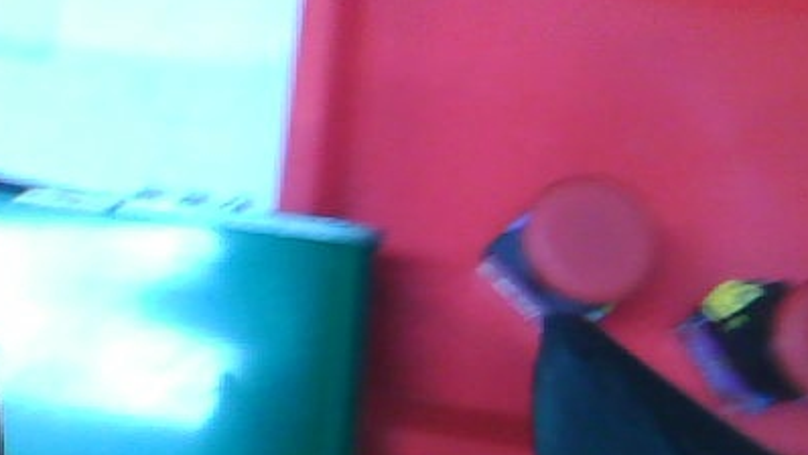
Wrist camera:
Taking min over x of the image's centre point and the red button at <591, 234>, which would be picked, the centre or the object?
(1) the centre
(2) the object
(1)
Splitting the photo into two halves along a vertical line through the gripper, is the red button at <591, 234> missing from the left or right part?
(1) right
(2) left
(2)
